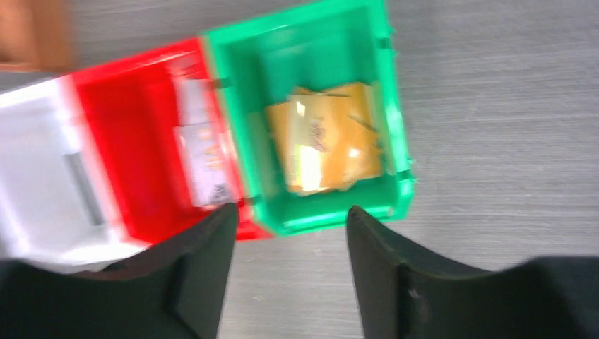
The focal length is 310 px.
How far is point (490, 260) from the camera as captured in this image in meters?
0.303

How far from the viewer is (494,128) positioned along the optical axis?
0.269 meters

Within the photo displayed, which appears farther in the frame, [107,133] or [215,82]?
[107,133]

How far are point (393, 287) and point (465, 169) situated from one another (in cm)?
24.6

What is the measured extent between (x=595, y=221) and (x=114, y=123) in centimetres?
44.0

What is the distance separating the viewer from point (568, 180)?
27.2cm

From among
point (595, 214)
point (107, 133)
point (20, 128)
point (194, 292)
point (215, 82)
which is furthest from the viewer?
point (20, 128)

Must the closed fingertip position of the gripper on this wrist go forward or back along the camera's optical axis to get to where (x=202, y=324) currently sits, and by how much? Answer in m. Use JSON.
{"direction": "back", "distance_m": 0.056}

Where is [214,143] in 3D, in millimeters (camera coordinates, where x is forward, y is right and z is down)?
(307, -82, -30)

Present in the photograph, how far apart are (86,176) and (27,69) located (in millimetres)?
115

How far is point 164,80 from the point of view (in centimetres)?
29.7

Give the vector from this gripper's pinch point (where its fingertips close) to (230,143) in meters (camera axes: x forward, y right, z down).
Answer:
(0.078, -0.045, -0.041)

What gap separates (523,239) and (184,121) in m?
0.352

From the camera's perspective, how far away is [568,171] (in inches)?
10.63

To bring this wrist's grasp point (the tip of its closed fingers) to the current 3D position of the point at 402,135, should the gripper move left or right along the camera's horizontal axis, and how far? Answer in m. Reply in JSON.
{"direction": "right", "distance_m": 0.076}

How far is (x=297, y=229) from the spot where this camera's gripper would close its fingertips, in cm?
12.8

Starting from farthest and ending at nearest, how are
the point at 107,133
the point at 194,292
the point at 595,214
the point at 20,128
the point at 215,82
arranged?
the point at 20,128 → the point at 595,214 → the point at 107,133 → the point at 215,82 → the point at 194,292

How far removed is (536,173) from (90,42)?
0.446 metres

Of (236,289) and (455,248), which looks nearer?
(455,248)

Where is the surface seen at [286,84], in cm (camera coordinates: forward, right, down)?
(28.4, -0.9, -8.3)

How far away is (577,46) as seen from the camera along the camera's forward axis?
24.4 centimetres

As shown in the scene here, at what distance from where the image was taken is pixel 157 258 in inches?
3.16

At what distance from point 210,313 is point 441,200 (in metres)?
0.256

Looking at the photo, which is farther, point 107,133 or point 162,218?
point 162,218

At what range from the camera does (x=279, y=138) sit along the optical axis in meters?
0.289

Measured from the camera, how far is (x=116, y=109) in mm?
265

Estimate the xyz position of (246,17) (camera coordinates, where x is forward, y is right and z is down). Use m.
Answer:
(0.276, -0.045, -0.142)
